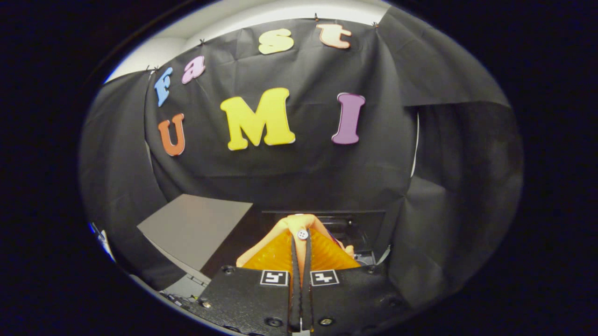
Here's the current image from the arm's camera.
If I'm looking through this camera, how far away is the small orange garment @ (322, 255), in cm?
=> Approximately 9.2 centimetres
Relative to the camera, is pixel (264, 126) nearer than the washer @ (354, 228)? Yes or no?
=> No
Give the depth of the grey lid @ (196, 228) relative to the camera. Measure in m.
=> Approximately 0.300 metres
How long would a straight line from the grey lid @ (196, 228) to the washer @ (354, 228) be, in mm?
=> Approximately 451 millimetres
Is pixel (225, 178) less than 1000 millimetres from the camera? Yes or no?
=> Yes
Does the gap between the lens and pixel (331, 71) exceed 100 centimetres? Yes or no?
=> No
